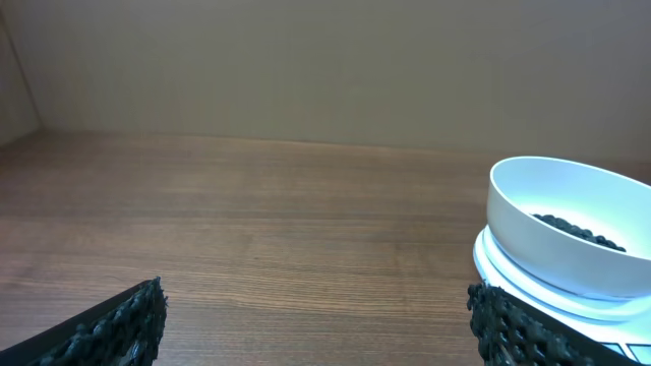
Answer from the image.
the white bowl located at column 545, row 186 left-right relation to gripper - Right
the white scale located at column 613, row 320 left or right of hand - Right
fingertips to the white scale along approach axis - 11.9cm
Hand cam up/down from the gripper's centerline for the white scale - Down
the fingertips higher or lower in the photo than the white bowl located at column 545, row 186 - Lower
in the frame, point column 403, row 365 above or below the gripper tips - Below
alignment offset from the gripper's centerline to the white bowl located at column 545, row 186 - Right: 24.5cm; down: 9.2cm
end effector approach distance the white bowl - 25.7cm
